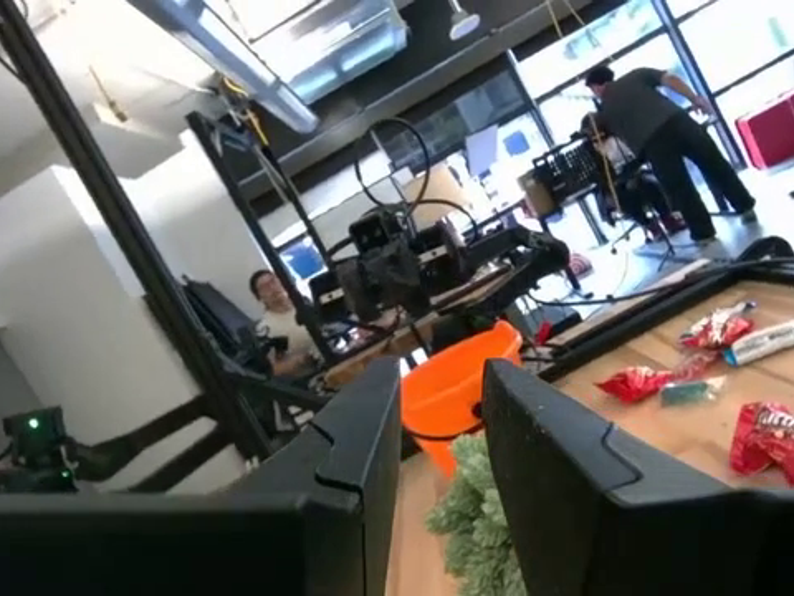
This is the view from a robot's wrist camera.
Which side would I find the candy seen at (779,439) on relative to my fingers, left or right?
Pretty sure it's right.
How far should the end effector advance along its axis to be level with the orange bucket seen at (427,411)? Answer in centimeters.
Estimated 34.2 centimeters.
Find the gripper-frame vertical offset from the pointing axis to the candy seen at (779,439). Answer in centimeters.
You'd move 17.1 centimeters down.
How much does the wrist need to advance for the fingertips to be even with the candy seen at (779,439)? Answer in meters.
0.221 meters along the approach axis.
